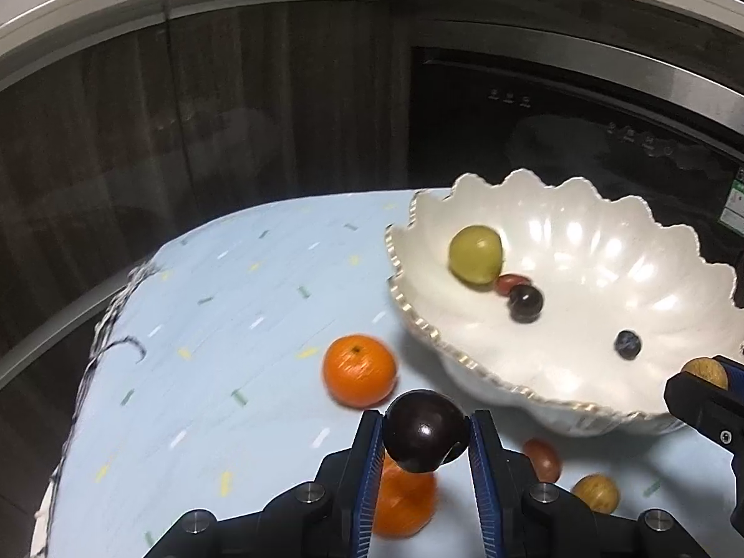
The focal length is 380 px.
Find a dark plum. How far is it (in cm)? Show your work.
Position in the image: (425, 439)
Opposite edges: (394, 460), (452, 403)
Span in pixels = √((452 - 394)² + (460 - 403)²) = 81 px
Actual span ≈ 2.5 cm
Depth = focal length · actual span / span in pixels = 380 · 2.5 / 81 = 11.7 cm
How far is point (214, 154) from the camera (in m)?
0.442
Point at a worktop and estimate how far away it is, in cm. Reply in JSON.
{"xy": [231, 336], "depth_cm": 27.0}
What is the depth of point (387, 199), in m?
0.444
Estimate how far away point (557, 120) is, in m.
0.467
